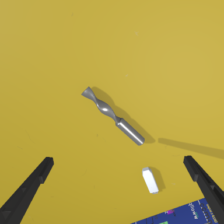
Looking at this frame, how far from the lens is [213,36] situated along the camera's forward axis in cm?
13.4

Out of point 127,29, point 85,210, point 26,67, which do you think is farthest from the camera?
point 85,210

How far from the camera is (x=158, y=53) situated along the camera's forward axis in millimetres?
144

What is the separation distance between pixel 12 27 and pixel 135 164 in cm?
19.1

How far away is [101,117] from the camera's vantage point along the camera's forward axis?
17.8cm

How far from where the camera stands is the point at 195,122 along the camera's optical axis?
0.569 ft

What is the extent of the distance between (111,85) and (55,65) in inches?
2.21

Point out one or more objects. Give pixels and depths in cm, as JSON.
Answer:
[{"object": "plug", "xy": [150, 180], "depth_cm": 20.6}]

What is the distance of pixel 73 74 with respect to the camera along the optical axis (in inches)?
6.20

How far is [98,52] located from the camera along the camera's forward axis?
0.147 m

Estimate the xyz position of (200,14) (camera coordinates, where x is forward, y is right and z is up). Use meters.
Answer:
(0.128, 0.073, 0.080)

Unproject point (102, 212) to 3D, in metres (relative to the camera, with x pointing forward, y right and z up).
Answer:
(0.254, -0.015, -0.158)

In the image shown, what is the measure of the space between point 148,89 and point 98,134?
7.7cm

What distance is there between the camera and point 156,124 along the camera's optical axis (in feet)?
0.581

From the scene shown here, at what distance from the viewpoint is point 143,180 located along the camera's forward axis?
218 millimetres

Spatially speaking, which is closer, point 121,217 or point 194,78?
point 194,78

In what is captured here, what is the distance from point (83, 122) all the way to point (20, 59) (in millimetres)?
85

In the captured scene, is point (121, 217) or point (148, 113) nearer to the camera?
point (148, 113)
